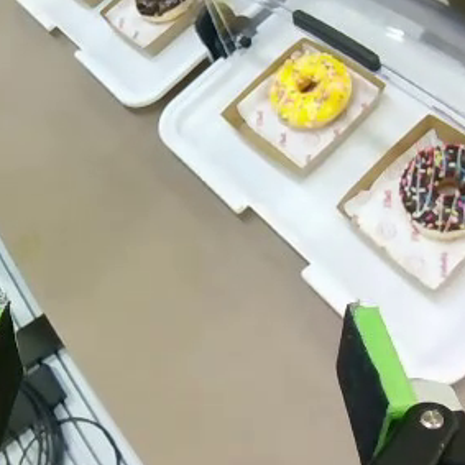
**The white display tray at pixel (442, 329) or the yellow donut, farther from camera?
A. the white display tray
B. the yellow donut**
B

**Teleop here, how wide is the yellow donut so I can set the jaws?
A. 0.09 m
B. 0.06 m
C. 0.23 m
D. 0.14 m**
A

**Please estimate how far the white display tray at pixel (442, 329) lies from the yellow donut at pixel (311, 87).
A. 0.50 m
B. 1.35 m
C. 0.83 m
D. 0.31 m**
D

